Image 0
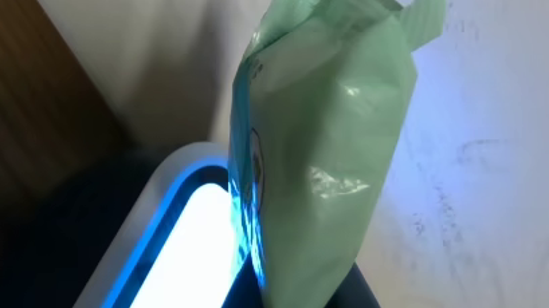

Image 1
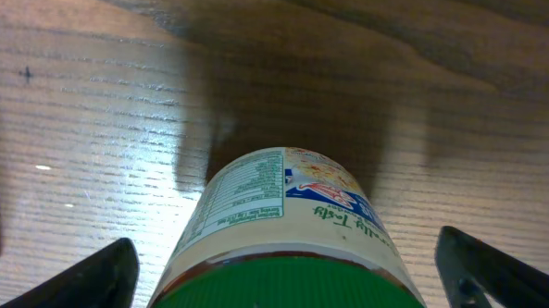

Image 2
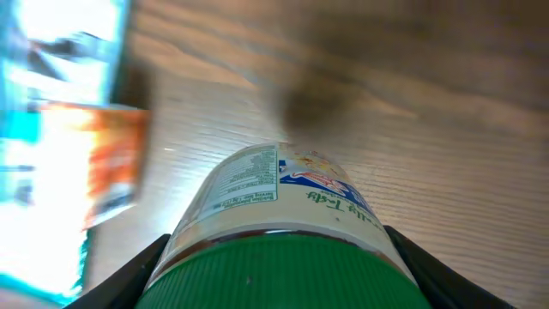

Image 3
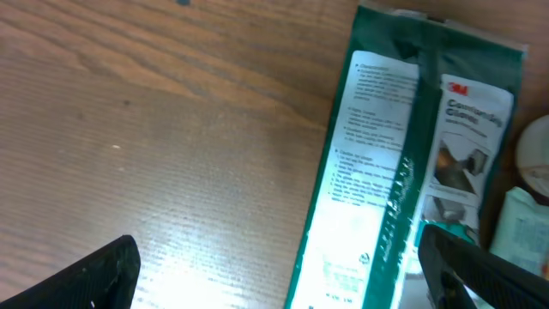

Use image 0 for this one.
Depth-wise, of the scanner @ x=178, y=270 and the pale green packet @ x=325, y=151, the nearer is the pale green packet.
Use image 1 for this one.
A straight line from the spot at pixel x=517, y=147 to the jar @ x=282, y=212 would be 100mm long.
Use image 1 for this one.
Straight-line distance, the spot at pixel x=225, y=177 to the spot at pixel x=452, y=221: 95mm.
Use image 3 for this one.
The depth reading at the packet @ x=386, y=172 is 204mm.
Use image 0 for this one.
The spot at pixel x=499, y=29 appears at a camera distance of 154mm.
